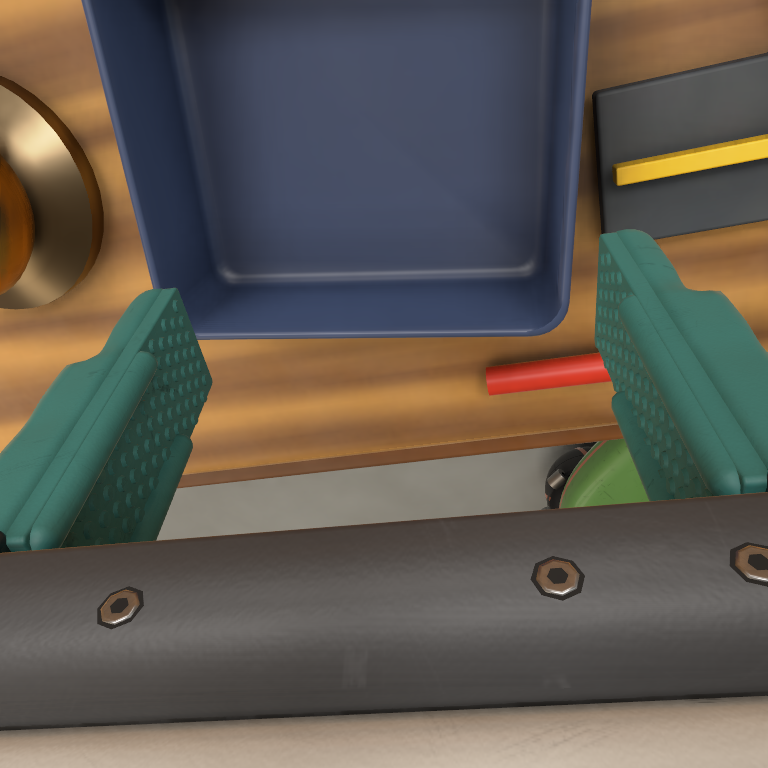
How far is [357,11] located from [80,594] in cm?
28.2

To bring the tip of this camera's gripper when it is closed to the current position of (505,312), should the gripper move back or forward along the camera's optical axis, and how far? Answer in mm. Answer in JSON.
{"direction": "forward", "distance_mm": 137}

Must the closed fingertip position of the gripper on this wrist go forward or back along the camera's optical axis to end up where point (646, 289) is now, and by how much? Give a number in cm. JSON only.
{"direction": "back", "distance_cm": 3.5}

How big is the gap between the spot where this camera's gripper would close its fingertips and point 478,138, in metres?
0.180

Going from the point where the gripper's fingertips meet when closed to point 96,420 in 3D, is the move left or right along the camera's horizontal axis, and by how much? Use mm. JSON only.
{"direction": "left", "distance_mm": 51}

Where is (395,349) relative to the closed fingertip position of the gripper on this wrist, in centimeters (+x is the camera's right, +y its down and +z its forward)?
(0.5, -0.3, 21.0)

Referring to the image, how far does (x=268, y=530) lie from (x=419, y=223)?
1405mm

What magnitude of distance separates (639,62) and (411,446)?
0.233m

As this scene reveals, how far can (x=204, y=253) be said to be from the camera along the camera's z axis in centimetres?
33.1

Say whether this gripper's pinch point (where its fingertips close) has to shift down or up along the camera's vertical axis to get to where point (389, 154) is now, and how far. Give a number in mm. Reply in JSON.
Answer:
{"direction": "up", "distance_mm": 93}

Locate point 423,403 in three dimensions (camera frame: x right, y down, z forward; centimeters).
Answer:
(2.3, 1.1, 37.7)

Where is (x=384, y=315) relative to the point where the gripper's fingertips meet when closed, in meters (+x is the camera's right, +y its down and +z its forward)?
(-0.001, -0.015, 0.144)

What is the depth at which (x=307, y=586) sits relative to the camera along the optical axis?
6.4 cm

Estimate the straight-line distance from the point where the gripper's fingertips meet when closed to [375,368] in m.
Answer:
0.218

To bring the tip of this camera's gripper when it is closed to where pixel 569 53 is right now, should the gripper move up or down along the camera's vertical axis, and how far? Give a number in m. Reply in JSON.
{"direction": "up", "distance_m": 0.105}

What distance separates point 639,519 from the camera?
0.064m

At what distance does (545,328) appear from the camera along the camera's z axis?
0.271m

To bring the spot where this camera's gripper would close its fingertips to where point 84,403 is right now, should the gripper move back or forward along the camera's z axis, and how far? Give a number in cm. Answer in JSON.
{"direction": "back", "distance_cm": 3.8}

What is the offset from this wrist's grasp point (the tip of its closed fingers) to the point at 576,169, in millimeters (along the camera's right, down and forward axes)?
(70, -63, 87)

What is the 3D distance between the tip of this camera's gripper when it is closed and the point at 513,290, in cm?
17.4
